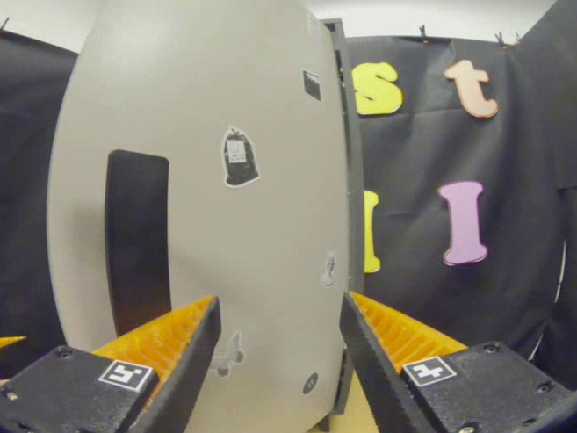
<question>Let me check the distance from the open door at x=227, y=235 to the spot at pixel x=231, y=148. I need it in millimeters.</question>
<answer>81 mm</answer>
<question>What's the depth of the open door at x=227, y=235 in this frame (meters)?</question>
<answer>0.218 m</answer>
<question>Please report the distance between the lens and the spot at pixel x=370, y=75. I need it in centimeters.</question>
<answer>85.1 cm</answer>
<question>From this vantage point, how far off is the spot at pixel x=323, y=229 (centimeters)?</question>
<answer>34.0 cm</answer>
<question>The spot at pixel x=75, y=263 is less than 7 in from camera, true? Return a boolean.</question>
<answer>true</answer>
